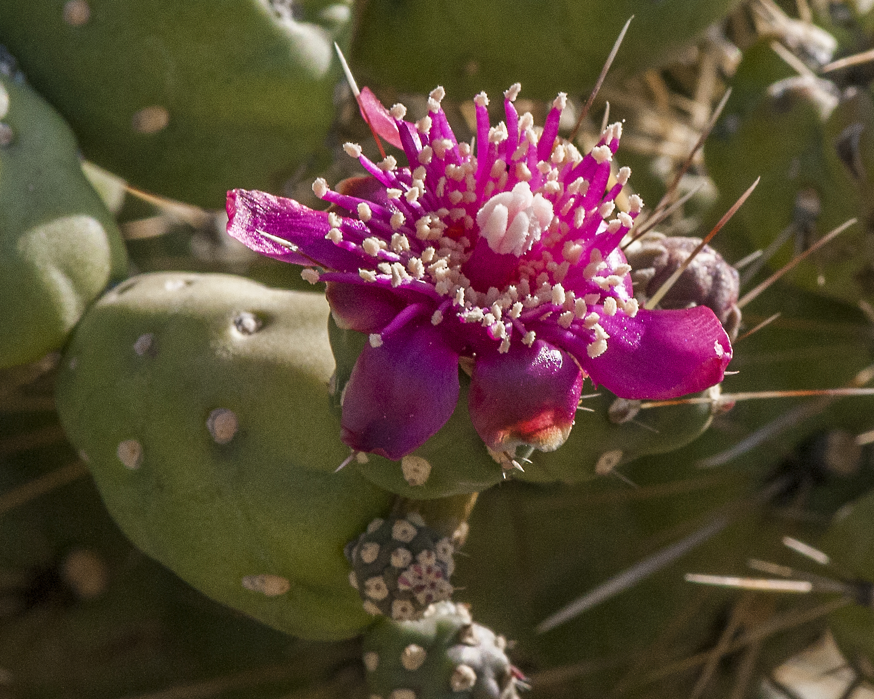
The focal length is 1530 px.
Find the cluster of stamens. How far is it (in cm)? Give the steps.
Position in the image: (492, 213)
Edges: (314, 190), (628, 265)
Apparent size = √((628 − 314)² + (265 − 190)²) = 323 px
Real size ≈ 1.9 cm
Distance from the camera = focal length × real size / apparent size = 1530 × 1.9 / 323 = 9.0 cm
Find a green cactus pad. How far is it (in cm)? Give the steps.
Position in the image: (222, 444)
Edges: (127, 281), (337, 635)
Apparent size = √((337 − 127)² + (635 − 281)²) = 412 px
Real size ≈ 2.7 cm
Distance from the camera = focal length × real size / apparent size = 1530 × 2.7 / 412 = 10.0 cm
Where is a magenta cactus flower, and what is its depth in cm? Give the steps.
Position in the image: (482, 279)
Edges: (231, 192), (724, 370)
Apparent size = √((724 − 231)² + (370 − 192)²) = 524 px
Real size ≈ 2.9 cm
Distance from the camera = focal length × real size / apparent size = 1530 × 2.9 / 524 = 8.5 cm
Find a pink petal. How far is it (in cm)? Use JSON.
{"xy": [660, 353], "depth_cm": 8.5}
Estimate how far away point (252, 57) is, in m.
0.110
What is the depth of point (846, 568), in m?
0.117
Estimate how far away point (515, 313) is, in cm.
8.5
